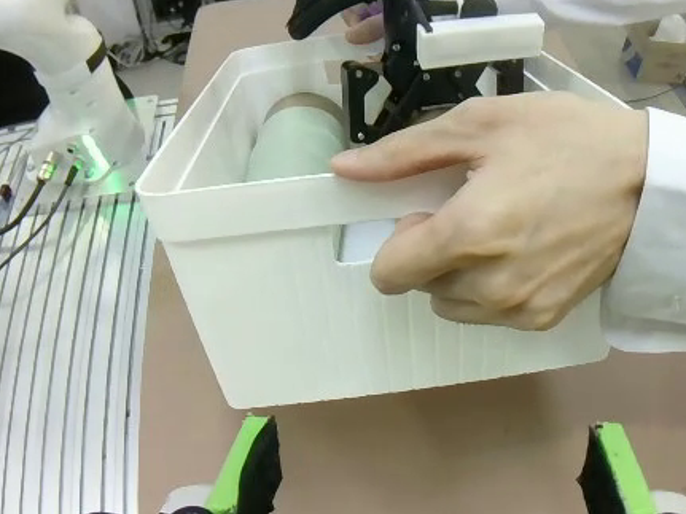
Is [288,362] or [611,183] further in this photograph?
[288,362]

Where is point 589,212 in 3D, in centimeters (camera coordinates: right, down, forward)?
(9.4, -1.7, 20.4)

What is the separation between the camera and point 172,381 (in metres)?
0.55

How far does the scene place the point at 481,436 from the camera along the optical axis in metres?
0.49

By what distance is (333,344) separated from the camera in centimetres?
32.1

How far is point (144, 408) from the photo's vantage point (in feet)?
1.74

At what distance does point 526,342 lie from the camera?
31.6cm

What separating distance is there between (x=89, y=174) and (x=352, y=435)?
2.111 ft

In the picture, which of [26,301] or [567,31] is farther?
[567,31]

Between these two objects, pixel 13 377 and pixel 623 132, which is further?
pixel 13 377

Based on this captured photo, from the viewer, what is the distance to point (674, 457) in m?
0.46

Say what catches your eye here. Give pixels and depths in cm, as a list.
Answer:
- basket (284, 285): 29.7 cm

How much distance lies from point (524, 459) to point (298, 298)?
30.2 centimetres

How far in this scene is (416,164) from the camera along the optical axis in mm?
228

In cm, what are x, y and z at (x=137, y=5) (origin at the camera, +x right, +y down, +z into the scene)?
(-90.8, -108.0, 221.4)

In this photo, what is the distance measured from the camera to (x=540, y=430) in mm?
493

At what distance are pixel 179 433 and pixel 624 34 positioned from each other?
273.2 cm

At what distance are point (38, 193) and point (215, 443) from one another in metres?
0.56
